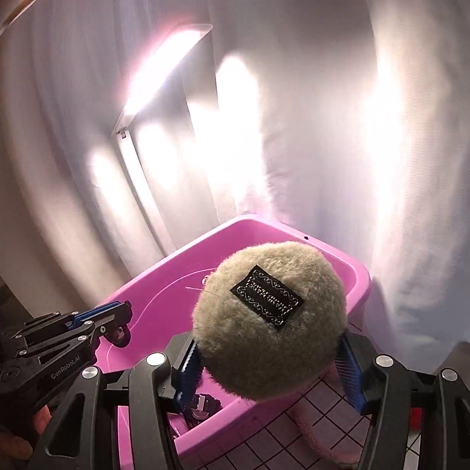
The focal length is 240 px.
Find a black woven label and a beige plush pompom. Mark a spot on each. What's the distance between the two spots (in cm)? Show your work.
Black woven label: pixel (266, 297), depth ≈ 8.6 cm
Beige plush pompom: pixel (268, 320), depth ≈ 8.2 cm
Gap across the image ≈ 0.8 cm
Depth gap = 8.6 - 8.2 = 0.4 cm
Straight-line distance = sqrt(gap across the image^2 + depth gap^2) = sqrt(0.8^2 + 0.4^2) = 0.9 cm
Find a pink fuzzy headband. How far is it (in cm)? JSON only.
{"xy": [317, 438], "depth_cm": 26.2}
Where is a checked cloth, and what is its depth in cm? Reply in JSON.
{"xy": [268, 450], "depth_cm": 25.9}
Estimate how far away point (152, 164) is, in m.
0.411
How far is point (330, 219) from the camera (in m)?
0.345
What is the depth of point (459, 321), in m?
0.176
